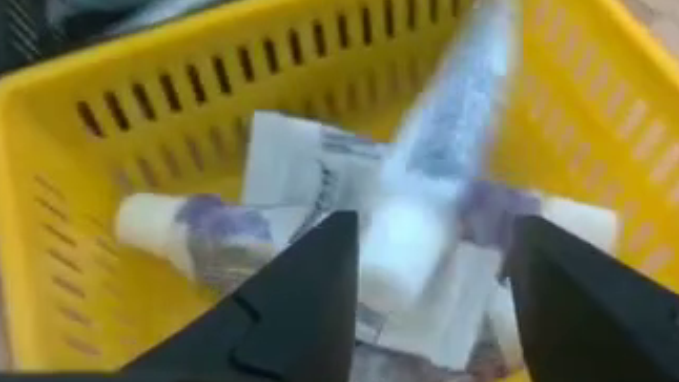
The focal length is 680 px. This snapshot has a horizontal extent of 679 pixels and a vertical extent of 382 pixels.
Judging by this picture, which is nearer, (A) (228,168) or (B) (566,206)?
(B) (566,206)

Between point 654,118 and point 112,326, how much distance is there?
13.9 centimetres

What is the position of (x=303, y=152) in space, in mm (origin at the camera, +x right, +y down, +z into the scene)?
(-10, -11, 195)

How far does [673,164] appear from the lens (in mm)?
162

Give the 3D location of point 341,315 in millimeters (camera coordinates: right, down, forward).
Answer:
(0, 15, 88)

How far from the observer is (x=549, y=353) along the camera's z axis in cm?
8.9

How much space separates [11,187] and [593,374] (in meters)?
0.121

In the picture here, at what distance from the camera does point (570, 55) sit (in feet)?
0.607

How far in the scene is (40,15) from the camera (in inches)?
8.12

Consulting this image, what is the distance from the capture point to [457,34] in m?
0.202

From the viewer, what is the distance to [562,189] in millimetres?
198

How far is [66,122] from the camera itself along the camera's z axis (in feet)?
0.569

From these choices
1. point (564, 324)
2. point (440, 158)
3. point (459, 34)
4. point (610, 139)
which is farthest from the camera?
point (459, 34)

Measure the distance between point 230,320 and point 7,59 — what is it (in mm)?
131

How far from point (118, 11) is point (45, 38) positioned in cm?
2.5

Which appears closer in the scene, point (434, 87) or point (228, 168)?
point (434, 87)

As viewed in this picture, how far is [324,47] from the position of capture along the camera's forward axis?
0.619 ft
